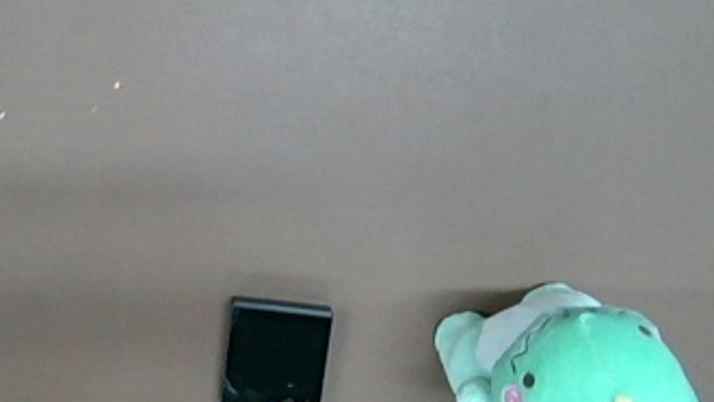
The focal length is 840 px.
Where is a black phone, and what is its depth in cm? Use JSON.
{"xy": [280, 340], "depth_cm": 58.9}
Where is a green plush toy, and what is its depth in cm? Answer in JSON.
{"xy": [567, 377], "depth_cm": 43.0}
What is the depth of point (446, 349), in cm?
57.5
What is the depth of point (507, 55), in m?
0.572
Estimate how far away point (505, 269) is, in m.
0.593
